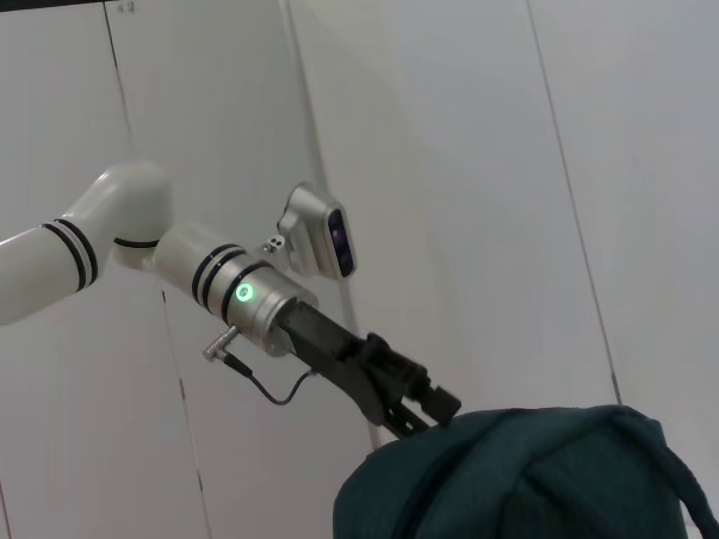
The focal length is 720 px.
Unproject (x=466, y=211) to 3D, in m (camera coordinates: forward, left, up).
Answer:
(0.957, -0.142, 0.077)

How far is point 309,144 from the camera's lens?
1.540m

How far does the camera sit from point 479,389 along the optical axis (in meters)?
1.016

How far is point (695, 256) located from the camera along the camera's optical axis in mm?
608

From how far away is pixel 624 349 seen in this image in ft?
2.341

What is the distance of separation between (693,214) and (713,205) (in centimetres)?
2.2

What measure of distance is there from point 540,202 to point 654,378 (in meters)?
0.223

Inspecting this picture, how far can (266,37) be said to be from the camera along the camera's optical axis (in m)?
1.545

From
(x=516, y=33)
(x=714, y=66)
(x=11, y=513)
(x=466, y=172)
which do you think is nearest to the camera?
(x=714, y=66)

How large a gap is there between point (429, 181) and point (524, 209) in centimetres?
24.2

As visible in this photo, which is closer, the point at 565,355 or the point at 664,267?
the point at 664,267

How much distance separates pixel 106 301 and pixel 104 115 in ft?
1.246

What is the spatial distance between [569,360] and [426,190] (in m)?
0.363

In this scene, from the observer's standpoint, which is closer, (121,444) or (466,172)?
(466,172)

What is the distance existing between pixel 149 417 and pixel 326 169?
616 millimetres

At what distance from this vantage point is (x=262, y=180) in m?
1.523

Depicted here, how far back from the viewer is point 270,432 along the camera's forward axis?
58.63 inches

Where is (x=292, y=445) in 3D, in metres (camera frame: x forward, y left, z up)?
(1.495, 0.138, -0.364)

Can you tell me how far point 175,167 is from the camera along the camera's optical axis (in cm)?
149.7

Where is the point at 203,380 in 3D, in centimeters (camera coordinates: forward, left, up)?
(147.5, 31.9, -22.8)

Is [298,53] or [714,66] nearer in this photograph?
[714,66]

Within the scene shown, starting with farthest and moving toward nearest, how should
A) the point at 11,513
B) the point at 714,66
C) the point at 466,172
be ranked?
the point at 11,513 > the point at 466,172 > the point at 714,66

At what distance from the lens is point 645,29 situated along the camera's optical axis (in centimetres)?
61.5
